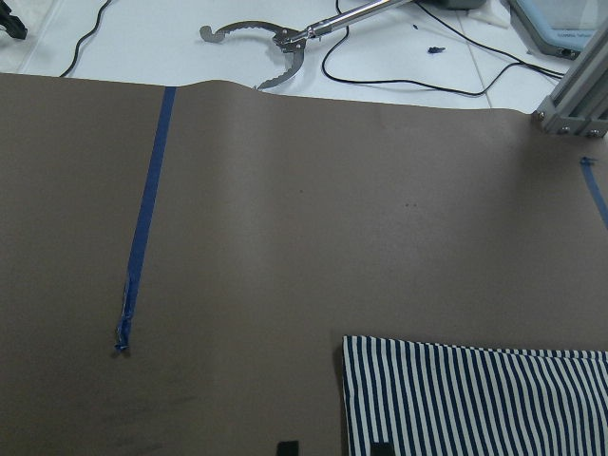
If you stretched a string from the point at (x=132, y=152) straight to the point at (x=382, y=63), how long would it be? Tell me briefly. About 42.4 cm apart.
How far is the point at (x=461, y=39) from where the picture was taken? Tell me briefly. About 71.0 cm.
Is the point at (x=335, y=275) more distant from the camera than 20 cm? yes
